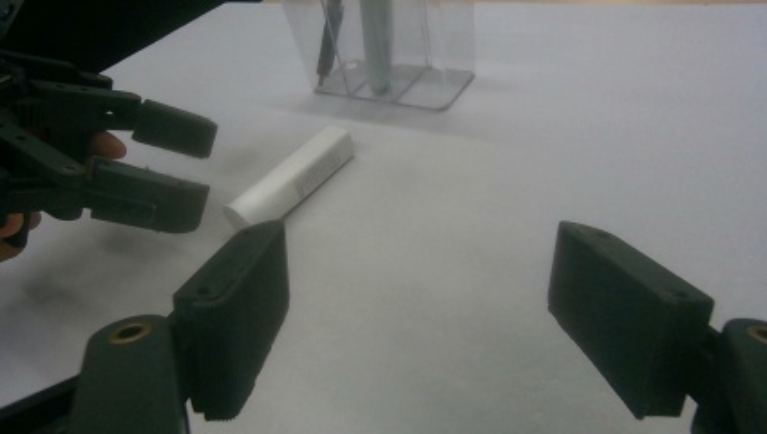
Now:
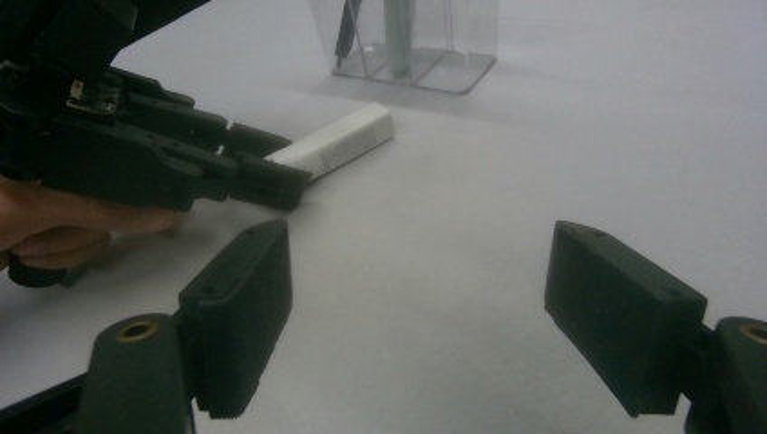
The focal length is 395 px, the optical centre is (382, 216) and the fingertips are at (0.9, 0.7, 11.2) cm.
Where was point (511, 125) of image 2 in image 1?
[489, 141]
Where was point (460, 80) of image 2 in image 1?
[439, 97]
